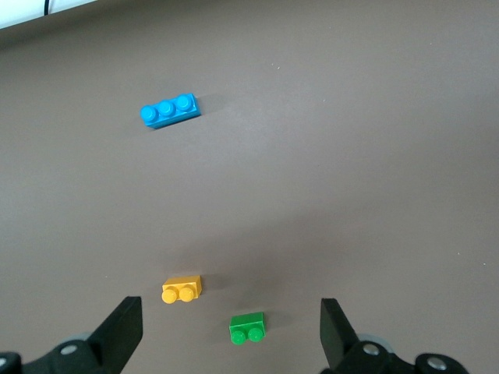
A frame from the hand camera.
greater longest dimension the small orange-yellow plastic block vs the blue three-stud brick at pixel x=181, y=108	The blue three-stud brick.
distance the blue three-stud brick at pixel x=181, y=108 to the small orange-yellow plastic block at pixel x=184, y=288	12.4 in.
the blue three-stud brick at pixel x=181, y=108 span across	1.7 in.
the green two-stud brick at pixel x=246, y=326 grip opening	2.4 in.
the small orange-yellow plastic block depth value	20.9 in.
